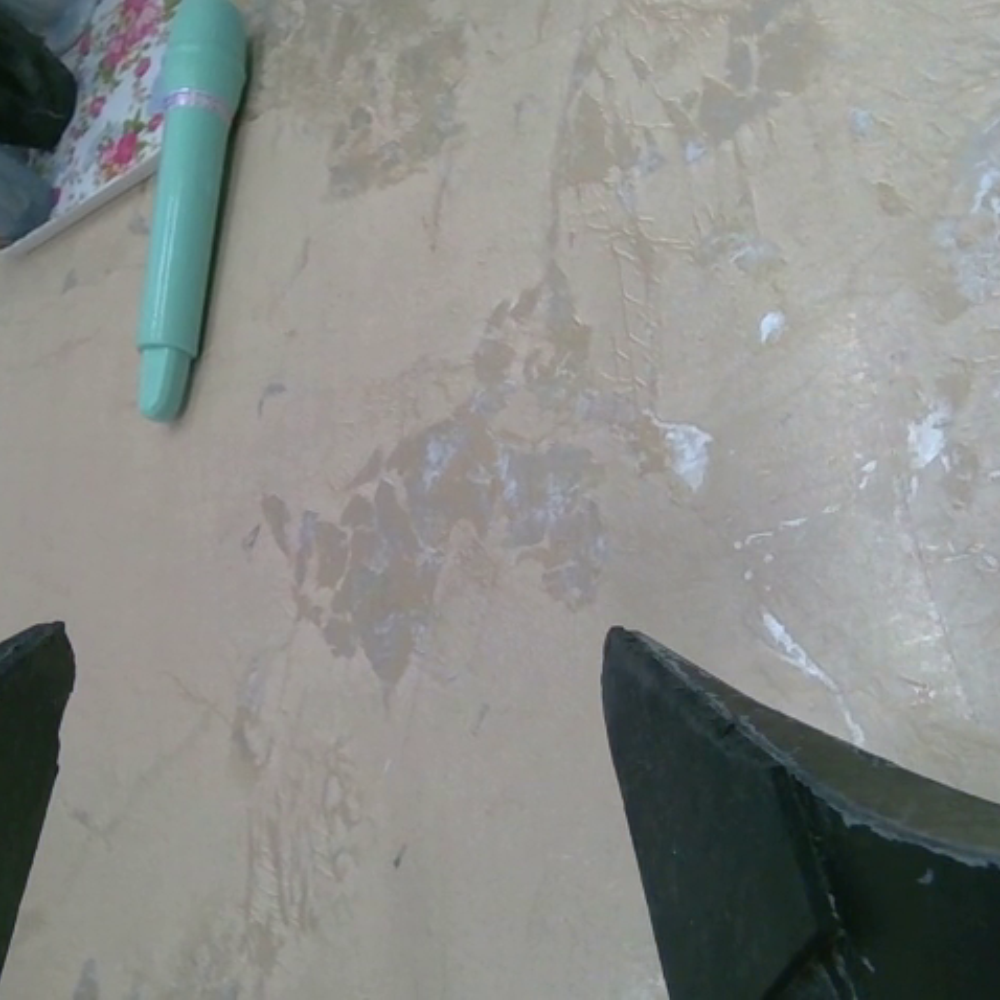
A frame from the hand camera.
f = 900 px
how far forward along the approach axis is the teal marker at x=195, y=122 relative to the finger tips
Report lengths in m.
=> 0.385m along the approach axis.
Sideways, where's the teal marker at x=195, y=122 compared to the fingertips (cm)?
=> My estimate is 9.0cm left.
